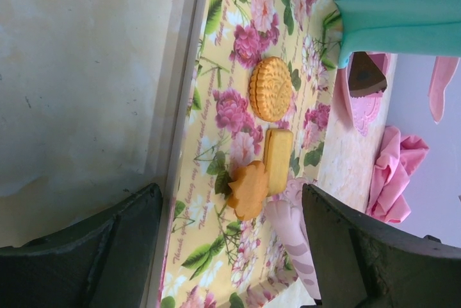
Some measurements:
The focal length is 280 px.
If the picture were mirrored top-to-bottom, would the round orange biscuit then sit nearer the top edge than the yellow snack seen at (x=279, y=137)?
no
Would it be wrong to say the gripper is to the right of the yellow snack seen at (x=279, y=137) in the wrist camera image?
yes
